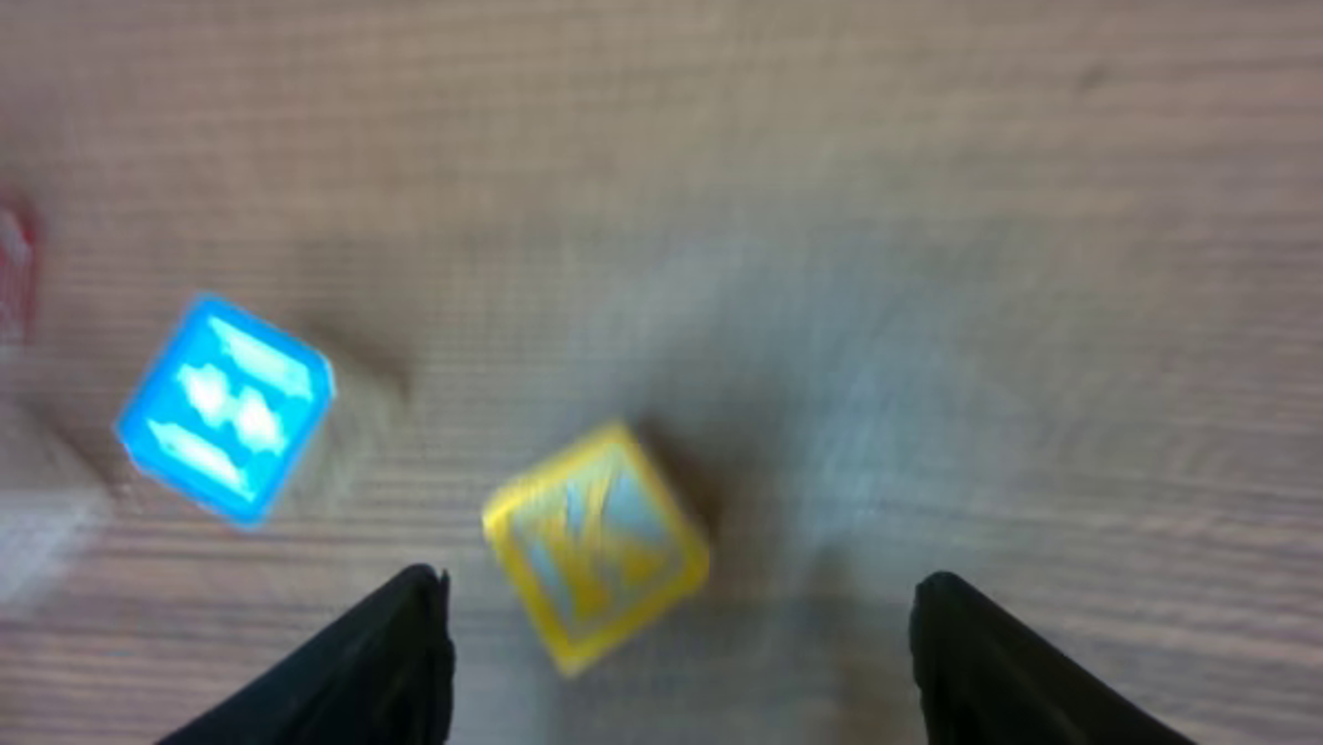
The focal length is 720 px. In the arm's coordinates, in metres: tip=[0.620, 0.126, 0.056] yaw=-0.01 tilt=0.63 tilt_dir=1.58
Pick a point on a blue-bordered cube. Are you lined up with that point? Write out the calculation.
Blue-bordered cube: pixel (224, 413)
Spot straight below the gripper: (705, 574)
Offset right in the picture ≈ -0.087 m
Offset up in the picture ≈ 0.028 m
Picture right, in the arm's axes = (cos(yaw), sin(yaw)) = (cos(-0.01), sin(-0.01)) = (1.000, -0.010)
Picture up, in the arm's axes = (-sin(yaw), cos(yaw)) = (0.010, 1.000)
Move = offset right × picture right + offset up × picture up = -0.087 × (1.000, -0.010) + 0.028 × (0.010, 1.000) = (-0.087, 0.029) m
Target = tip + move = (0.620, 0.126) + (-0.087, 0.029) = (0.533, 0.155) m
Length of the move = √((-0.087)² + 0.029²) = 0.092 m
Lined up (within 0.02 m)? 0.092 ≥ 0.02, so no
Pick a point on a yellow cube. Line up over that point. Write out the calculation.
Yellow cube: pixel (599, 544)
Spot straight below the gripper: (705, 574)
Offset right in the picture ≈ -0.018 m
Offset up in the picture ≈ 0.006 m
Picture right, in the arm's axes = (cos(yaw), sin(yaw)) = (cos(-0.01), sin(-0.01)) = (1.000, -0.010)
Picture up, in the arm's axes = (-sin(yaw), cos(yaw)) = (0.010, 1.000)
Move = offset right × picture right + offset up × picture up = -0.018 × (1.000, -0.010) + 0.006 × (0.010, 1.000) = (-0.018, 0.006) m
Target = tip + move = (0.620, 0.126) + (-0.018, 0.006) = (0.602, 0.132) m
Length of the move = √((-0.018)² + 0.006²) = 0.019 m
Lined up already (within 0.02 m)? 0.019 < 0.02, so yes
